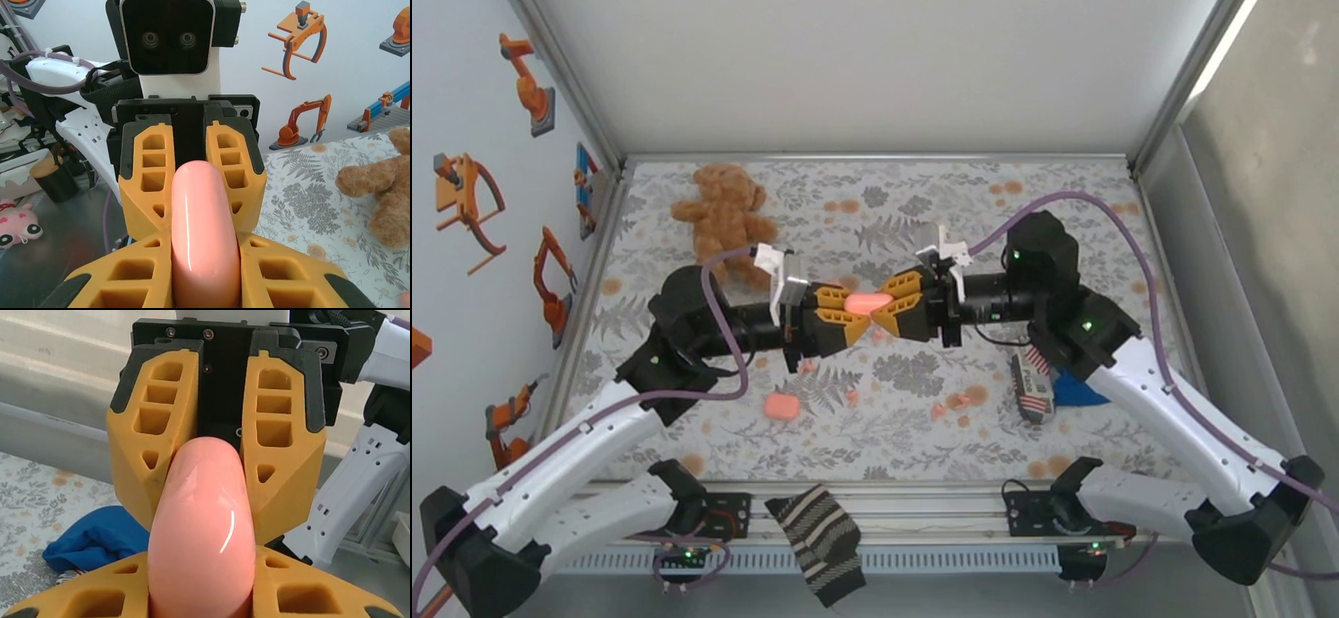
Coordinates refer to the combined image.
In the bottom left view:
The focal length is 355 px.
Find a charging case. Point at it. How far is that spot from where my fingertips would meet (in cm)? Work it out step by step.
Where the fingertips would meet: at (199, 568), depth ≈ 9.3 cm
Charging case: at (200, 545), depth ≈ 6.4 cm
Forward = object depth − fingertip depth = 6.4 − 9.3 = -2.9 cm
Right of the fingertips ≈ 0.0 cm
Down from the fingertips ≈ -1.5 cm
Straight-line distance = √(forward² + right² + down²) = √((-2.9)² + 0.0² + (-1.5)²) = 3.3 cm
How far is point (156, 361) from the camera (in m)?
0.129
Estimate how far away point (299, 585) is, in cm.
7.2
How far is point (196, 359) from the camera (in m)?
0.128
